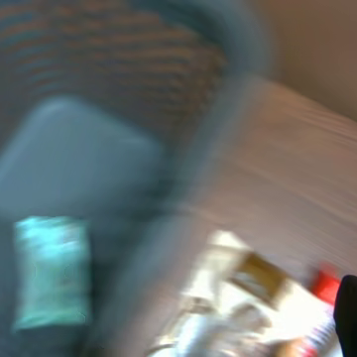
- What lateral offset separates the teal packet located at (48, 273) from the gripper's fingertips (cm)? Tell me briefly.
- Close to 14.5 centimetres left.
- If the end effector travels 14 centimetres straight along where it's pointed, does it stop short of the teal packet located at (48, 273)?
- Yes.
